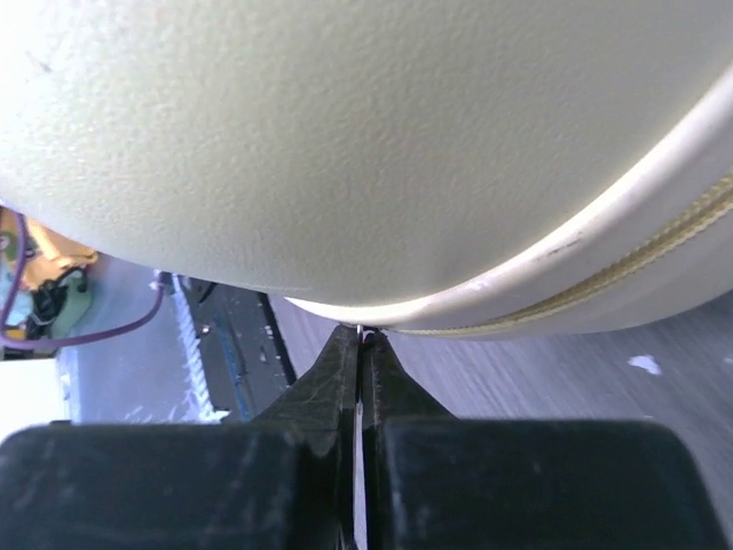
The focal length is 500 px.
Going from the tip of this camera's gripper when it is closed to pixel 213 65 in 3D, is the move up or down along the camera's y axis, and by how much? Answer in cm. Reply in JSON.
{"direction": "up", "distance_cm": 5.0}

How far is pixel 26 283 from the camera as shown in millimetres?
760

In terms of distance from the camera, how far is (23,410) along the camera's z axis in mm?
2666

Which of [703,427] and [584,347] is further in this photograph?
[584,347]

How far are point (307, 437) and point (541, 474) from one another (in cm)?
1.8

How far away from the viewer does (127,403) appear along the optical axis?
581 mm

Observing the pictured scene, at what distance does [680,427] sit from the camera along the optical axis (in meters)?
0.17

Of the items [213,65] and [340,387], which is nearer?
[213,65]

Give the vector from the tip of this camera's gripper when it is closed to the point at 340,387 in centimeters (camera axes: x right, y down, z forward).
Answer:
(-0.4, 0.2, -5.4)

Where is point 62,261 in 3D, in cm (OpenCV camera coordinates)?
(-46.2, -2.0, 75.3)

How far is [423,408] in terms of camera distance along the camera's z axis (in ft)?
0.28

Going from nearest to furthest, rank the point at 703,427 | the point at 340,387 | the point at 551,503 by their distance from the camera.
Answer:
the point at 551,503 < the point at 340,387 < the point at 703,427

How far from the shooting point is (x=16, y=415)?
8.691 feet

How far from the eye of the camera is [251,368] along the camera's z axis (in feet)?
1.29

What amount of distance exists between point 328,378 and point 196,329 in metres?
0.41

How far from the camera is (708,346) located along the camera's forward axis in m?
0.17

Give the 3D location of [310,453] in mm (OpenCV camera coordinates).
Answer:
(-4, 14, 39)

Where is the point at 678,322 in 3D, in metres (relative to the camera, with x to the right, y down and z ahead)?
(0.115, 0.018, 0.180)

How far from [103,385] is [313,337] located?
0.46 m

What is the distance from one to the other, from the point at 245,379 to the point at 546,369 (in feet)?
0.85

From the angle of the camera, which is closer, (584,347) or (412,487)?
(412,487)

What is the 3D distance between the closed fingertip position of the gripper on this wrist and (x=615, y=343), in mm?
112

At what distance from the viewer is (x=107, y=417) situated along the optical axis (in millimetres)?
628

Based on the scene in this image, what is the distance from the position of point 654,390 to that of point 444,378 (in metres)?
0.10

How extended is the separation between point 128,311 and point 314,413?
618mm

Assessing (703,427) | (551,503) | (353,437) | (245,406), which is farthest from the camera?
(245,406)

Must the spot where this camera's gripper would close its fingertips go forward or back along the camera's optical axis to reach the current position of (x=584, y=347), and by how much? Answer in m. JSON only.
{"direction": "forward", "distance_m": 0.056}
